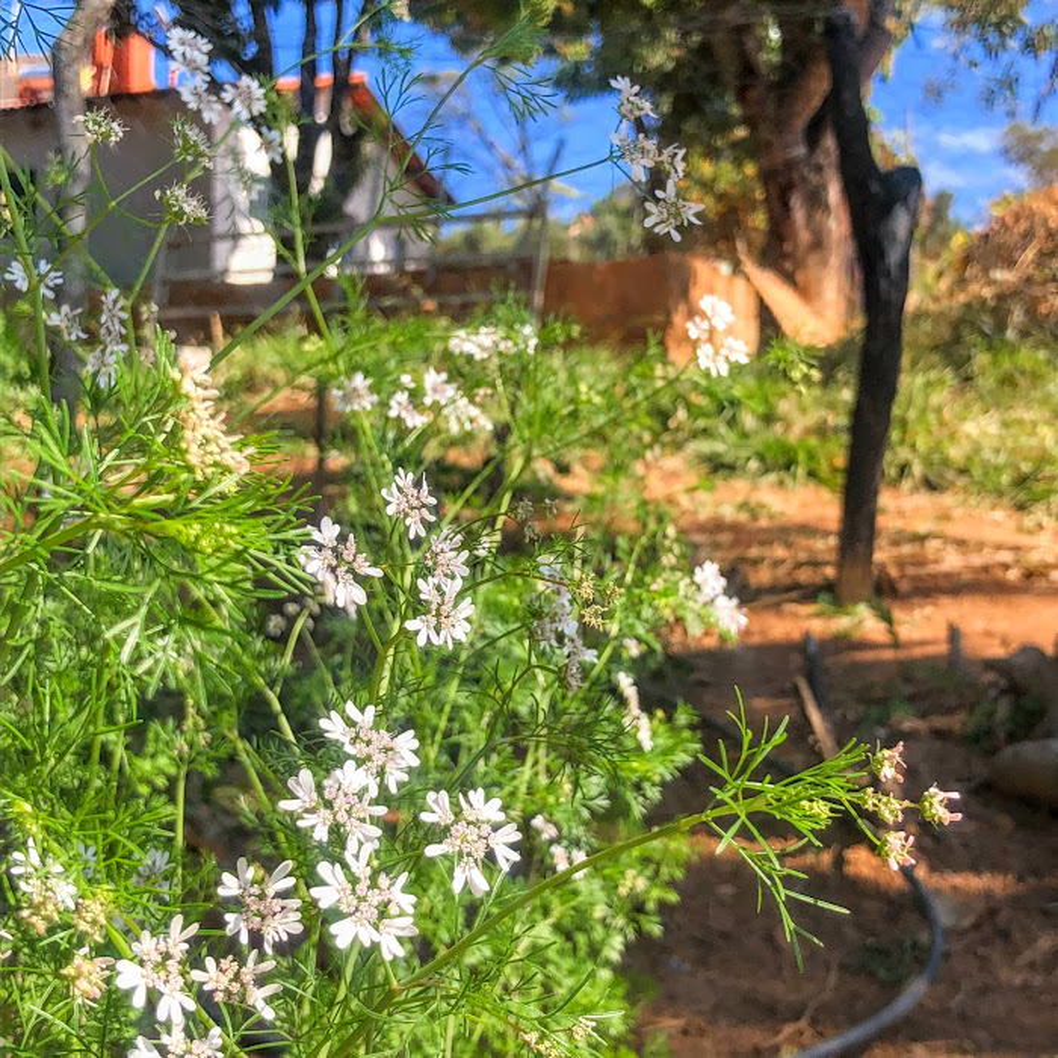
(1) How long does the white flower cluster at [650, 159] measure from end to end in centimeters?
Solution: approximately 4.5 cm
